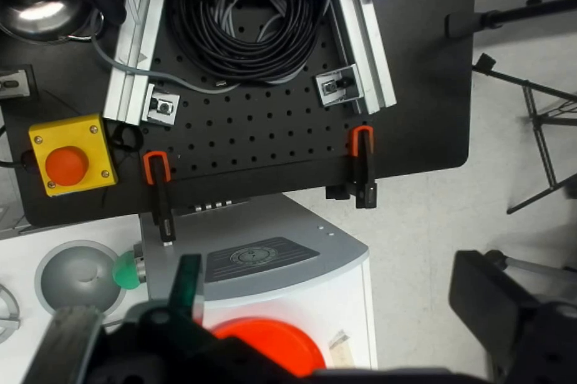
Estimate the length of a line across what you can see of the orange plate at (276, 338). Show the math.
Physical size ≈ 12.1 cm
Opposite edges: (232, 320), (324, 365)
Size in pixels = √((324 - 232)² + (365 - 320)²) = 102 px
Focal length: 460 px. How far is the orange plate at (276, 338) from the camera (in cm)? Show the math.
Depth = focal length × physical size / size in pixels = 460 × 12.1 / 102 = 54.6 cm
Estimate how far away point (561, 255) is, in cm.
167.1
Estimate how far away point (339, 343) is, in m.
0.551
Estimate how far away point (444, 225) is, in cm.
151.5
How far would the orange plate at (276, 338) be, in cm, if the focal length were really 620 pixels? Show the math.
Depth = focal length × physical size / size in pixels = 620 × 12.1 / 102 = 73.5 cm
